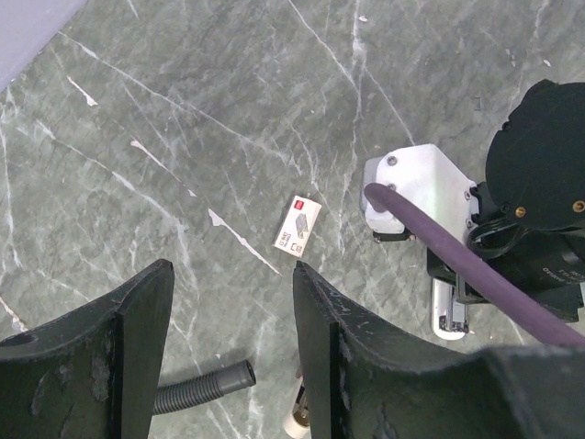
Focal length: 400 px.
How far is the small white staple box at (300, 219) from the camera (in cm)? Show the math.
True span: about 5.4 cm
Edges: (286, 252), (309, 200)
Span in pixels = sqrt((309 - 286)^2 + (252 - 200)^2) = 57 px
Distance = focal length * true span / span in pixels = 400 * 5.4 / 57 = 37.9 cm
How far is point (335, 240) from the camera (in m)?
0.395
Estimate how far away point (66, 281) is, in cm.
41.8
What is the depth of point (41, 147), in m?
0.437
